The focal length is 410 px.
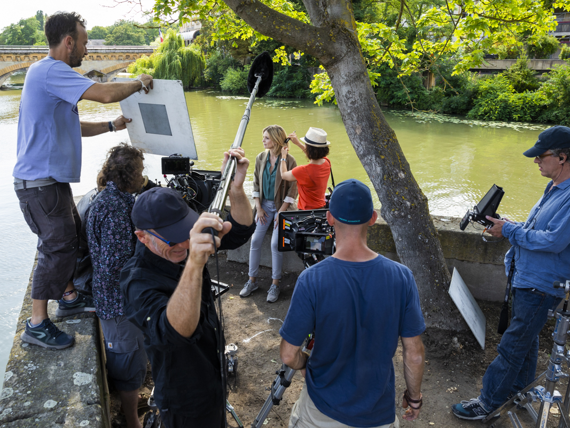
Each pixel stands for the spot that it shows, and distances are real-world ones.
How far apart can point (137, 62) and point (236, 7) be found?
2918 centimetres

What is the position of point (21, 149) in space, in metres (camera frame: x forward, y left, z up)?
(2.40, 1.55, 0.38)

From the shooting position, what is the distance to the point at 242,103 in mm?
24064

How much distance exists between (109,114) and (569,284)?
18721mm

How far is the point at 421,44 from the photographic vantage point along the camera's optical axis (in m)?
5.29

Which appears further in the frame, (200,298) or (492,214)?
(492,214)

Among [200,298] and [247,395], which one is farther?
[247,395]

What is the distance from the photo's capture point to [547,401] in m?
2.26

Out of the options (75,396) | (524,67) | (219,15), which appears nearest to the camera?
(75,396)

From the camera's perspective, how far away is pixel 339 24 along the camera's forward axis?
3.34 metres

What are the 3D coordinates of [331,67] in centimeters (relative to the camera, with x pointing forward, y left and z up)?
(341, -38, 120)

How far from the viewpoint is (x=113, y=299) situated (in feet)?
7.61

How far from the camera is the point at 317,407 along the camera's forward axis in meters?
1.79

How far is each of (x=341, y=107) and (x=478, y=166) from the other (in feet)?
29.4

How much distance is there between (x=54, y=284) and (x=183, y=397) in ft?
4.08

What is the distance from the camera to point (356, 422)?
1.70 m

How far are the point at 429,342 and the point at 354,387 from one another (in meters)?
2.04

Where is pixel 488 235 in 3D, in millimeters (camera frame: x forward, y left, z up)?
(3679, -1789, -190)

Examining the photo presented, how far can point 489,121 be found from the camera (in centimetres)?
1897

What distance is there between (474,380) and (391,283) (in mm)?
2023

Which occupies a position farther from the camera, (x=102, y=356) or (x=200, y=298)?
(x=102, y=356)

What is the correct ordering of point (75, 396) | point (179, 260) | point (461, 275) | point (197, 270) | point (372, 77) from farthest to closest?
point (372, 77), point (461, 275), point (75, 396), point (179, 260), point (197, 270)

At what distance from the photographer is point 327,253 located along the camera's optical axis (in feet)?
9.28
